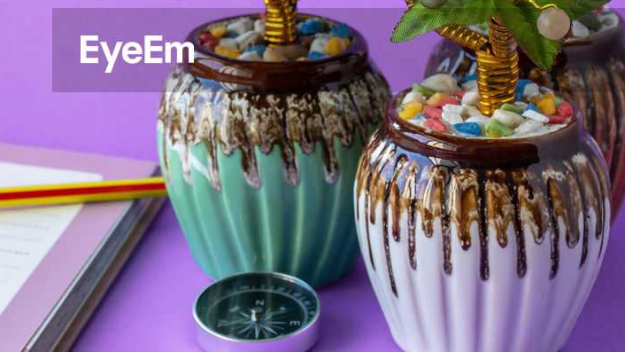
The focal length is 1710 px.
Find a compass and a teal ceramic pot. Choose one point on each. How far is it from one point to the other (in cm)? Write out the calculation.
Compass: pixel (258, 317), depth ≈ 58.0 cm
Teal ceramic pot: pixel (267, 158), depth ≈ 58.1 cm
Offset across the image ≈ 5.4 cm
Depth offset = 58.1 - 58.0 = 0.1 cm
Total distance = sqrt(offset across the image^2 + depth offset^2) = sqrt(5.4^2 + 0.1^2) = 5.4 cm
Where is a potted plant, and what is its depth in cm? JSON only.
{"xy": [493, 130], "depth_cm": 53.0}
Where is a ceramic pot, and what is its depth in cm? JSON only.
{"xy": [481, 240], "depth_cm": 52.4}
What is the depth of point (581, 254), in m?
0.533
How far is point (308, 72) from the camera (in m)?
0.582
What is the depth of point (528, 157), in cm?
52.5
